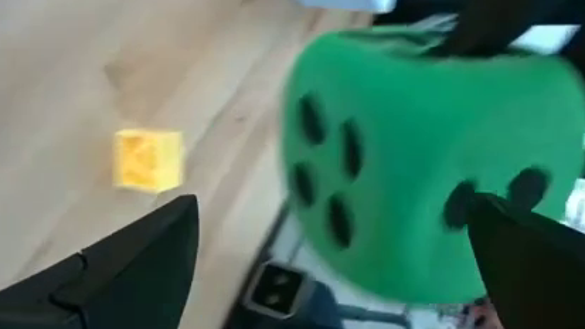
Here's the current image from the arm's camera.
To get the green dotted foam die @ (414, 129) centred in the shot as soon as possible, should the camera turn left or right?
right
To push the green dotted foam die @ (414, 129) off the farther of the photo's left and right edges, which side of it do I poke, left or right?
right
If depth is the z coordinate along the optical axis, pointing away from the lens, is the depth of the yellow brick @ (146, 149) higher than that of the green dotted foam die @ (414, 129)?
yes
If this picture were projected onto a screen, which side would the yellow brick @ (146, 149) be on for the audience in front: right or left?
left
